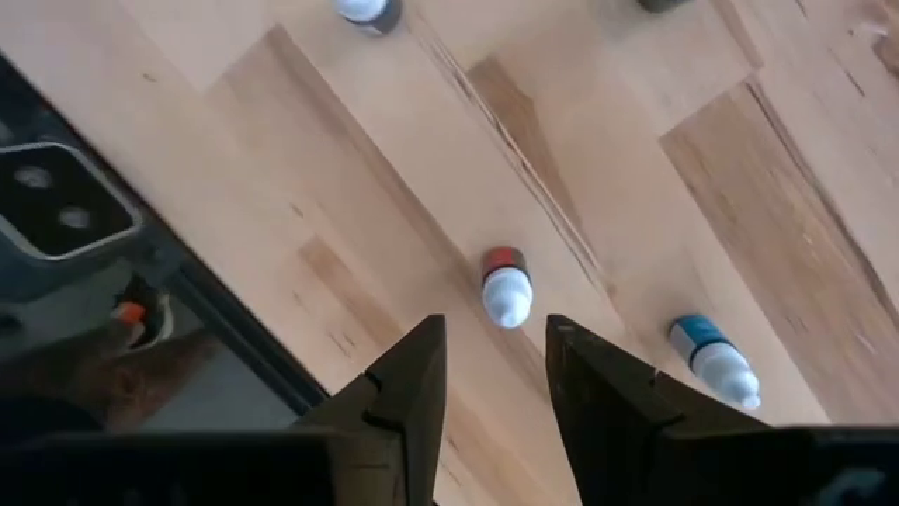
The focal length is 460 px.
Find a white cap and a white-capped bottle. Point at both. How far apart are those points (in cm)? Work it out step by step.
White cap: at (507, 286), depth ≈ 15.7 cm
White-capped bottle: at (717, 360), depth ≈ 16.9 cm
Offset in the image plane ≈ 8.4 cm
Depth offset = 16.9 - 15.7 = 1.2 cm
Total distance = √(offset in the image plane² + depth offset²) = √(8.4² + 1.2²) = 8.5 cm
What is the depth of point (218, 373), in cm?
21.7
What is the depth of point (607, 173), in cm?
17.6
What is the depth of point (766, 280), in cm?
18.4
